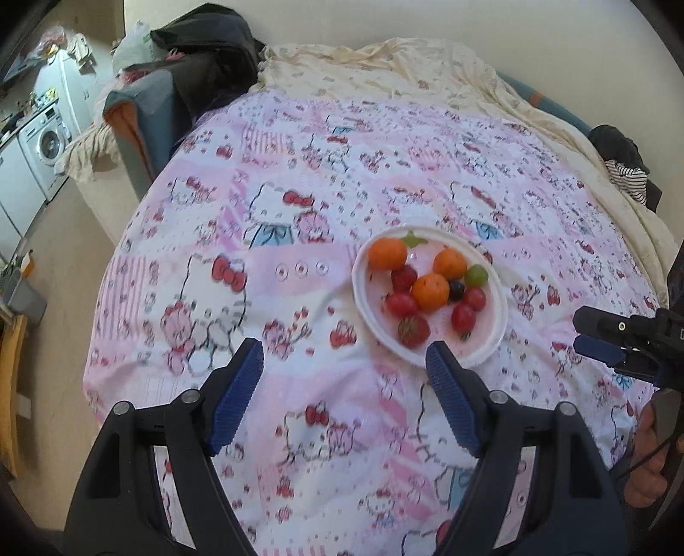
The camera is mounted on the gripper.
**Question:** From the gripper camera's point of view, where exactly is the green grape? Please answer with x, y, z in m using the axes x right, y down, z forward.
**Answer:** (0.167, 0.001, 0.303)

